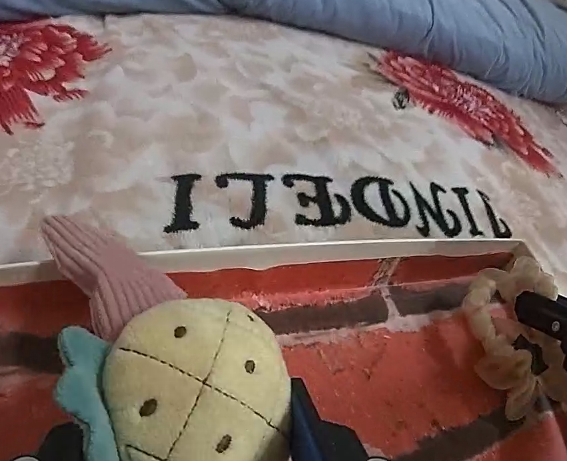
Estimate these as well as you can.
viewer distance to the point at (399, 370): 18.9 centimetres
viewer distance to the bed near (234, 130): 29.7 centimetres
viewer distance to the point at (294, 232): 23.6 centimetres
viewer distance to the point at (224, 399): 8.4 centimetres
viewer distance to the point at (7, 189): 20.3 centimetres
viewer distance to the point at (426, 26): 54.6 centimetres
